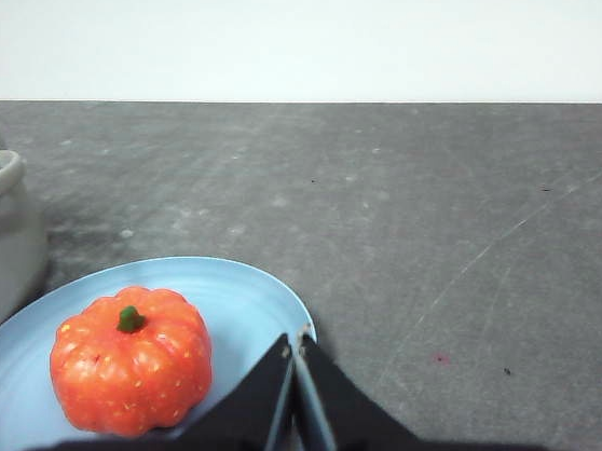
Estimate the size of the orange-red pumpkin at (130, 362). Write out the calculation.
Actual size: about 7.5 cm
Endpoints: (112, 296), (150, 430)
Size in the image = sqrt((150 - 112)^2 + (430 - 296)^2) = 139 px
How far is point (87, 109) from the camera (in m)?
0.803
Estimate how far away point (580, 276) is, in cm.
34.7
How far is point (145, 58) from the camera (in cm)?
79.7
